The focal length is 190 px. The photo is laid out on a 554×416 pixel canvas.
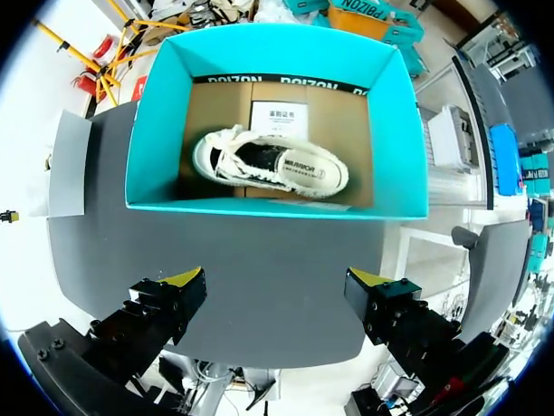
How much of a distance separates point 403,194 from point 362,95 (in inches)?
9.37

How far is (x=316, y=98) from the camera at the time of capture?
33.9 cm

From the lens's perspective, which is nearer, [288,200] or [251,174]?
[251,174]

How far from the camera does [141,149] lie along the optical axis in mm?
215

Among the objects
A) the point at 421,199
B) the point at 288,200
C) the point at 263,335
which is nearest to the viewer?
the point at 421,199

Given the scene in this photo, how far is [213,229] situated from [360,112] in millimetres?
382

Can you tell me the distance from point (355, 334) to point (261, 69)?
2.020 ft

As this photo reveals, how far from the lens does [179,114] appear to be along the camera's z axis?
0.308m

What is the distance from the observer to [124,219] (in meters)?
0.347

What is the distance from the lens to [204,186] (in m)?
0.343

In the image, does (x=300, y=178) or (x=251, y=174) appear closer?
(x=251, y=174)

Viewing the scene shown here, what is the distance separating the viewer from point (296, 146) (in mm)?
276

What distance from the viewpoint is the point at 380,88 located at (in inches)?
10.87

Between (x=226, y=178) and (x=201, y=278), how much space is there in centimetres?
21.3

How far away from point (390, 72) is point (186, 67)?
38.9cm

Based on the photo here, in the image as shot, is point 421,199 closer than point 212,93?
Yes

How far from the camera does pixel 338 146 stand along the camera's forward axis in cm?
34.3

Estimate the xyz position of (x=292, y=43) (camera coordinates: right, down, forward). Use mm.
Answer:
(26, -269, 226)

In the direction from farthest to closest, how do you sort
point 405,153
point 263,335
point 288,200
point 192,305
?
point 263,335, point 288,200, point 405,153, point 192,305

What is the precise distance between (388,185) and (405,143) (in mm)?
82

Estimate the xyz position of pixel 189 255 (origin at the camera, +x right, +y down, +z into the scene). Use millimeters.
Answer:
(-176, 95, 350)

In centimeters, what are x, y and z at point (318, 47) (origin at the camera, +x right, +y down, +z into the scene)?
(6.9, -26.6, 23.0)

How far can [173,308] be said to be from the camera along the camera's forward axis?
0.230 ft
